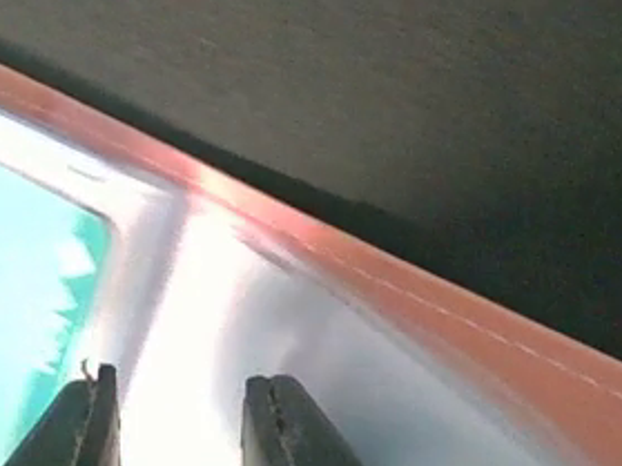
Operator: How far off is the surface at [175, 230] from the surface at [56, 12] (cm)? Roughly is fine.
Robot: about 4 cm
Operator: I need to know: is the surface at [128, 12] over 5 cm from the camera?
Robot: yep
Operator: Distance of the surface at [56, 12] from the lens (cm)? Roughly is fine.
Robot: about 12 cm
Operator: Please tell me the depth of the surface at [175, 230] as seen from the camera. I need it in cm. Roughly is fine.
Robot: about 11 cm
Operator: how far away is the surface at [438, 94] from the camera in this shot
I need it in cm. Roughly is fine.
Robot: about 10 cm
